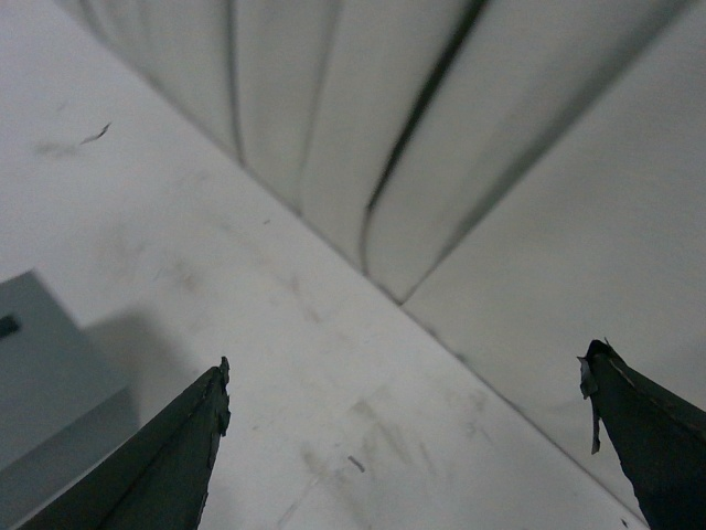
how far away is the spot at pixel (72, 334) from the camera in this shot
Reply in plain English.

Around 9.0 inches.

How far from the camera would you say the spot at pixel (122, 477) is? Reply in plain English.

Maybe 2.6 inches.

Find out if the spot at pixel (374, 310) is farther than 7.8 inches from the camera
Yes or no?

Yes

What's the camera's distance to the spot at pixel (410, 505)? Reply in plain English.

I'd say 12.3 inches.

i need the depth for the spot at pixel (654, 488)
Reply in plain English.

Close to 3.2 inches.

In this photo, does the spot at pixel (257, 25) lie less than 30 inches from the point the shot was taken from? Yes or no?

Yes

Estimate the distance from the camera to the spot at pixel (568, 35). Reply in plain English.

Its depth is about 7.1 inches.

